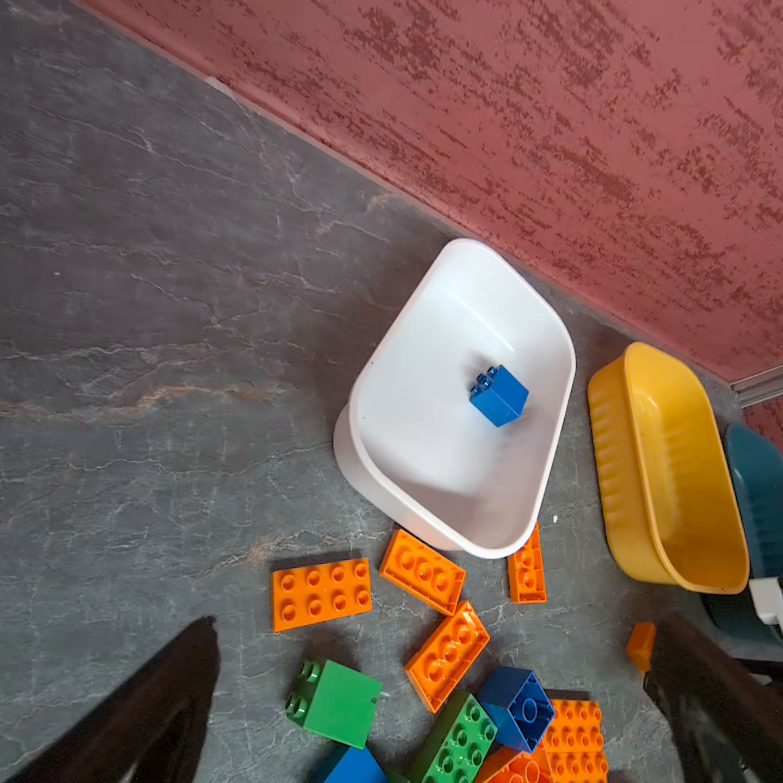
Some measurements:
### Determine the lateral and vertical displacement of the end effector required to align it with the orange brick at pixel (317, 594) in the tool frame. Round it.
7 centimeters left / 15 centimeters down

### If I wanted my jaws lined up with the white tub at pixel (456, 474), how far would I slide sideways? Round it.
2 centimeters right

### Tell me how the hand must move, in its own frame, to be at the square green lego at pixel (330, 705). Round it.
6 centimeters left / 17 centimeters down / 8 centimeters forward

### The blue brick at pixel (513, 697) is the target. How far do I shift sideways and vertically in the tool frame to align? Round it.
5 centimeters right / 22 centimeters down

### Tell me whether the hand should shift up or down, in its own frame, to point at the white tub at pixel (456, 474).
Down

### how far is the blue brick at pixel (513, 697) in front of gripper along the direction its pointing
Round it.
About 12 centimeters

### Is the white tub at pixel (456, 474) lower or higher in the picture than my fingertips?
Higher

